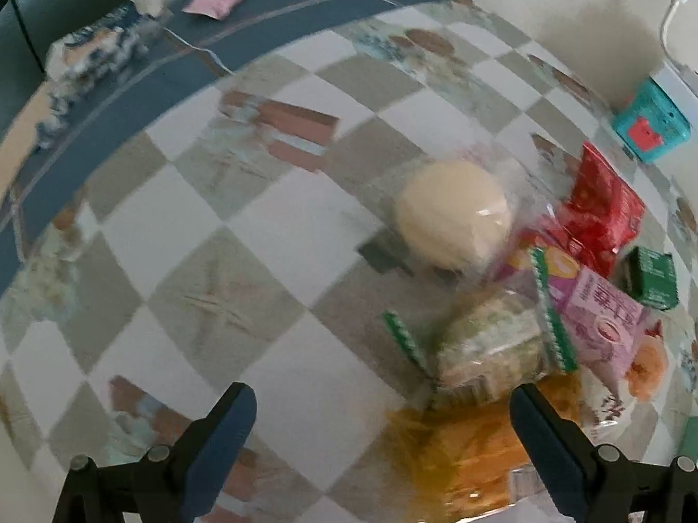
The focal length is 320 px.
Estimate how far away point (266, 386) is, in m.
0.140
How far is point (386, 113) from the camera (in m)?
0.196
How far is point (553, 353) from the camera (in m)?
0.135
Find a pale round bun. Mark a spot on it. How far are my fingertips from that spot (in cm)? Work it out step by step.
Where the fingertips would meet: pixel (380, 380), depth ≈ 13.1 cm
Pale round bun: pixel (453, 215), depth ≈ 13.7 cm
Forward = object depth − fingertip depth = 13.7 − 13.1 = 0.6 cm
Right of the fingertips ≈ 3.2 cm
Down from the fingertips ≈ -7.1 cm
Total distance = √(forward² + right² + down²) = √(0.6² + 3.2² + (-7.1)²) = 7.8 cm
